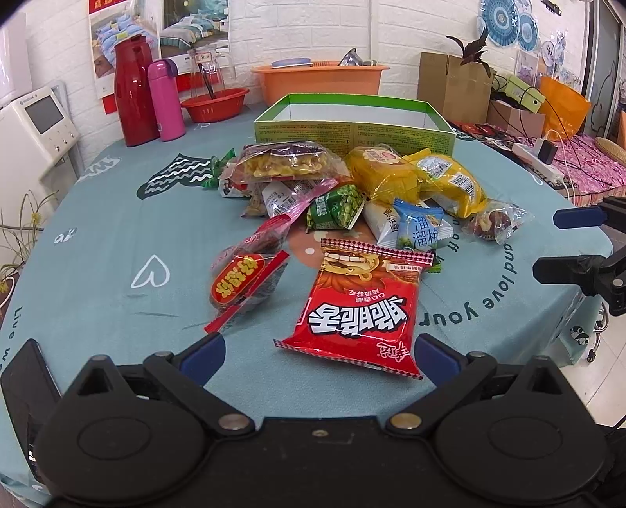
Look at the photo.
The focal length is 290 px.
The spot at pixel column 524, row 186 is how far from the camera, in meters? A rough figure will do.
The distance from the camera to the spot at pixel column 524, row 186 is 0.37 m.
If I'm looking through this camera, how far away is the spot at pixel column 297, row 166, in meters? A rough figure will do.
The camera is separated from the spot at pixel column 297, row 166 by 0.25 m.
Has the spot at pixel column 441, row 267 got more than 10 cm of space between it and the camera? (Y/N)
Y.
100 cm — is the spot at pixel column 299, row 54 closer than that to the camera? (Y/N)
Y.
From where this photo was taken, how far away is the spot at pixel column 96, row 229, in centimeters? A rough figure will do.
Looking through the camera, the spot at pixel column 96, row 229 is about 31 cm away.
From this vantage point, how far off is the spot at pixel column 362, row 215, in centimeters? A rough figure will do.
From where the picture was taken, the spot at pixel column 362, row 215 is about 30 cm away.
